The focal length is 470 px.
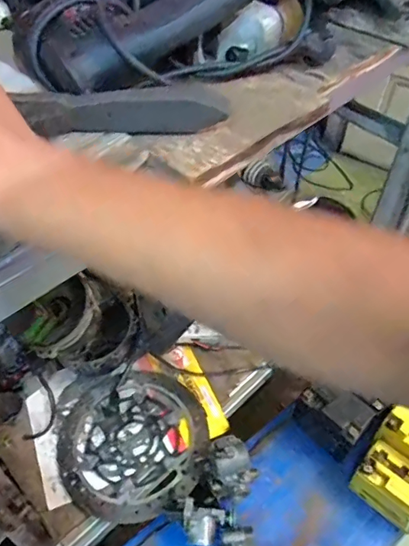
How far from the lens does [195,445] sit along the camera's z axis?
79.3 centimetres

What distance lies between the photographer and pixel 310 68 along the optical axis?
0.477 metres

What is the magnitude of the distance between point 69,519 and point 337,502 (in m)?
0.432

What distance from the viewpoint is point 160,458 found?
2.568 feet

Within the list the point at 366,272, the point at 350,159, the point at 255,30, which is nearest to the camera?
the point at 366,272

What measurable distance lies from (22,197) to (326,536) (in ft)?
2.462

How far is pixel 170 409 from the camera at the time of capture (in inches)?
33.18

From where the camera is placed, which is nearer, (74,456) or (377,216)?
(74,456)

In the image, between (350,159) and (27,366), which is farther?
(350,159)

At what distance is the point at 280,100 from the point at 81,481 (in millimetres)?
648

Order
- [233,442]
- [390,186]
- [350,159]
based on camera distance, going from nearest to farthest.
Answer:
[233,442] < [390,186] < [350,159]

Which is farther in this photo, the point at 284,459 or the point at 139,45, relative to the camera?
the point at 284,459

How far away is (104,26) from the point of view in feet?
1.194

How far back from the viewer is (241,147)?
36.8 cm

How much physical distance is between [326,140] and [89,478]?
185.0 cm

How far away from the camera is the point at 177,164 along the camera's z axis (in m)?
0.365

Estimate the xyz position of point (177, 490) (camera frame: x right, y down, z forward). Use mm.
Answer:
(-43, 343, 752)

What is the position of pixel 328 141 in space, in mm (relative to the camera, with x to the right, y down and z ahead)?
(570, -605, 2166)

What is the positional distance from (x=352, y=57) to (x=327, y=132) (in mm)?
1734

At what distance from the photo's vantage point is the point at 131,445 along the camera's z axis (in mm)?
798

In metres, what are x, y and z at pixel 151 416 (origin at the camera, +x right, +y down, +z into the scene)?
(-0.092, 0.249, 0.827)

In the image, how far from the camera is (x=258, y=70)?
1.497ft

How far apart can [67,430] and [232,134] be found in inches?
24.84
